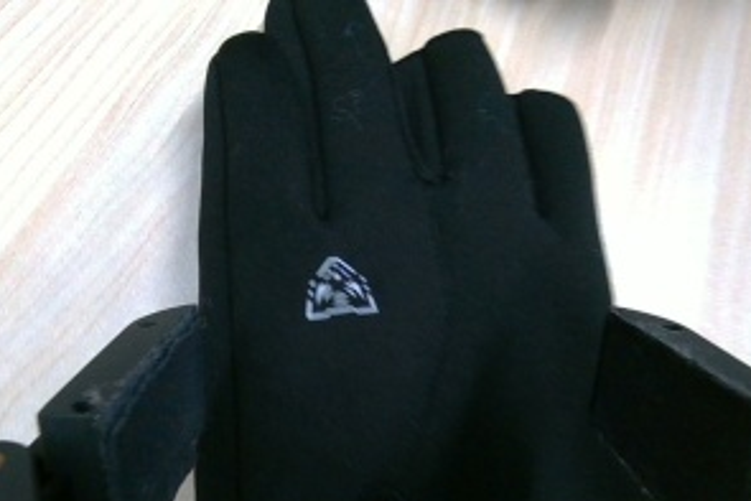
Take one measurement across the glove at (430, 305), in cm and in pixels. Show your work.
Physical size ≈ 10.4 cm
Edge pixels: (202, 305), (609, 305)
Apparent size = 609 − 202 = 407 px
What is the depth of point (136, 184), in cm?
15.5
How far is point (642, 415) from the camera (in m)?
0.086
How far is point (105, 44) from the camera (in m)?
0.172
